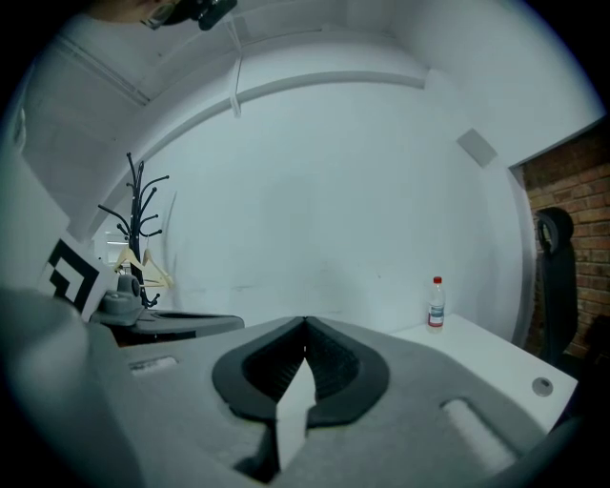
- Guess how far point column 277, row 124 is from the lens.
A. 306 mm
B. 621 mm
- B. 621 mm
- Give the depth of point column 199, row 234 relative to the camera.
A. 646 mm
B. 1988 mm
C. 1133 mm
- A. 646 mm
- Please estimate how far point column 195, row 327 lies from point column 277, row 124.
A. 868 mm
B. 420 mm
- A. 868 mm
